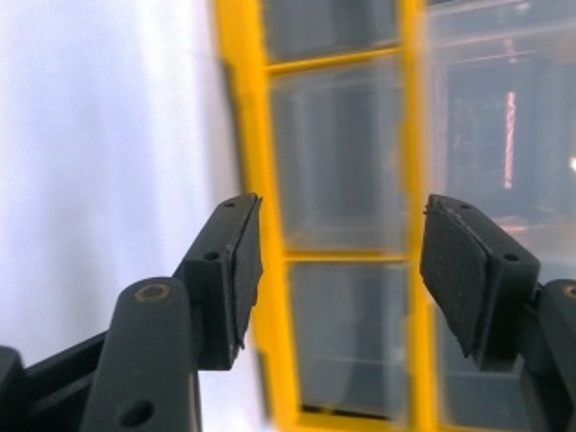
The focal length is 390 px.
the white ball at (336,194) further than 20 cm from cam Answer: not visible
Give a pixel on a blurred organizer, and its distance along the optical axis in centimeters. Answer: (240,108), 26 cm
